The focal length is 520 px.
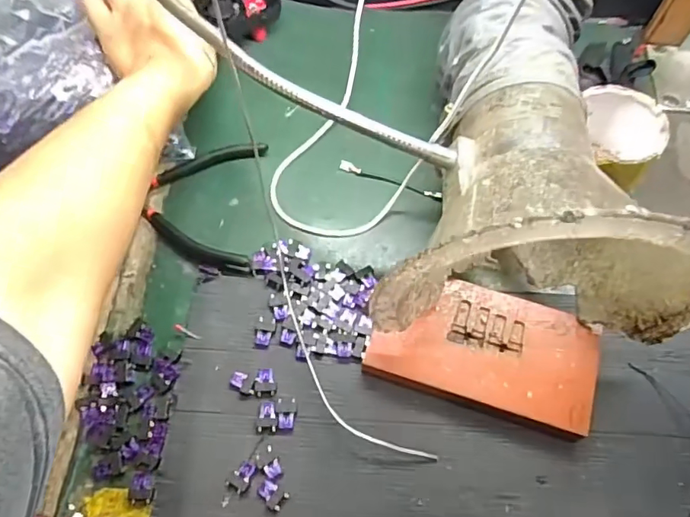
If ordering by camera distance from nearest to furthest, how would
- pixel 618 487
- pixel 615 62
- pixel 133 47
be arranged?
pixel 618 487
pixel 133 47
pixel 615 62

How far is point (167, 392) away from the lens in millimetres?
391

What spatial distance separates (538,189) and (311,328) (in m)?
0.203

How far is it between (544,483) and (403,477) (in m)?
0.104

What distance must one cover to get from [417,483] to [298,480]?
3.39 inches

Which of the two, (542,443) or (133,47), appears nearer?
(542,443)

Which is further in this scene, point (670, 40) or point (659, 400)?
point (670, 40)

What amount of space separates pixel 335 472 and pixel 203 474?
0.094m

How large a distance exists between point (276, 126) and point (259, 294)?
6.95 inches

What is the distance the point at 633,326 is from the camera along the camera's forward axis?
0.365m

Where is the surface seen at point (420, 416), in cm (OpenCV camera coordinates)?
(5.7, 12.0, 37.7)

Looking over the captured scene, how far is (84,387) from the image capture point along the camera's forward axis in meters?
0.394

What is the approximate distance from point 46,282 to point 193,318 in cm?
16.4

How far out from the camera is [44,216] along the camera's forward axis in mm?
274

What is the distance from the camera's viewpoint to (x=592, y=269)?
389 millimetres

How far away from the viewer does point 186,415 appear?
383mm

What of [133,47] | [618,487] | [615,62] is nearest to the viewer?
[618,487]

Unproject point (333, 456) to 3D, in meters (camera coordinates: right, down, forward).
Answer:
(-0.008, 0.147, 0.370)

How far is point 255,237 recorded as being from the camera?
1.489 feet

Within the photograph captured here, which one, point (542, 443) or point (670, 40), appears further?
point (670, 40)

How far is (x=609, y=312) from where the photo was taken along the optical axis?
38.0cm

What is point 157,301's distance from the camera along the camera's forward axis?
1.397 ft

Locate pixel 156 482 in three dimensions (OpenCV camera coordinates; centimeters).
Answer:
(-13.4, 16.0, 36.1)
